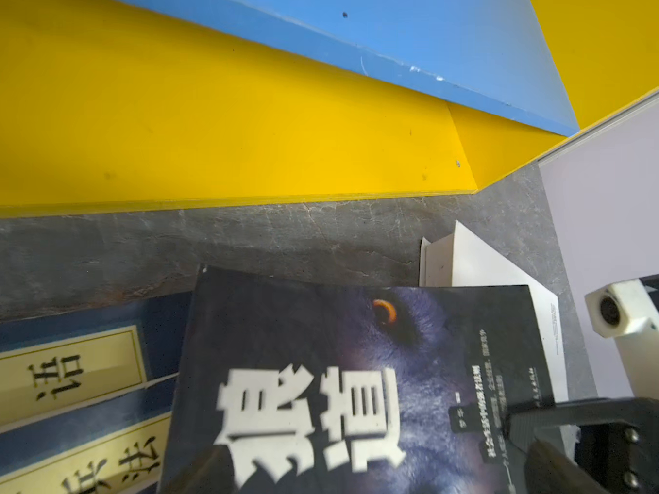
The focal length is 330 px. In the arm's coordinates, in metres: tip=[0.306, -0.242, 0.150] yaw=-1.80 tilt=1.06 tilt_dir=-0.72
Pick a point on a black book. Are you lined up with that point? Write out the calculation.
Black book: pixel (352, 388)
Spot straight below the gripper: (259, 456)
Offset right in the picture ≈ 0.043 m
Offset up in the picture ≈ 0.030 m
Picture right, in the arm's axes = (cos(yaw), sin(yaw)) = (cos(-1.80), sin(-1.80)) = (-0.227, -0.974)
Picture up, in the arm's axes = (-sin(yaw), cos(yaw)) = (0.974, -0.227)
Move = offset right × picture right + offset up × picture up = 0.043 × (-0.227, -0.974) + 0.030 × (0.974, -0.227) = (0.019, -0.049) m
Goal = tip + move = (0.306, -0.242) + (0.019, -0.049) = (0.325, -0.291) m
Length of the move = √(0.019² + (-0.049)²) = 0.053 m
Lined up (within 0.02 m)? 0.053 ≥ 0.02, so no
